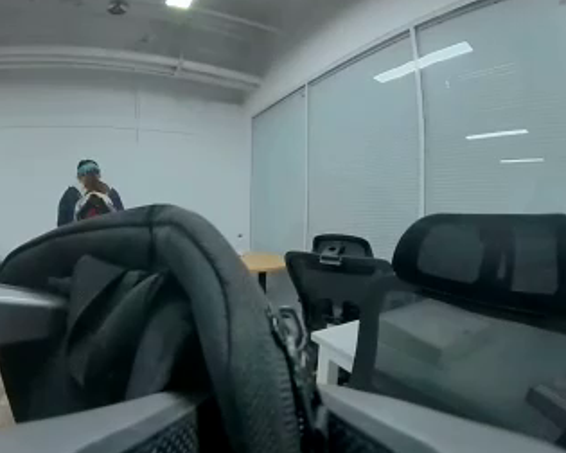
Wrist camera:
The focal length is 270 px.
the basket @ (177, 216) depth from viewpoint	Not in this picture
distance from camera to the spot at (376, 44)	170 cm
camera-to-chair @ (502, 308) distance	39 cm
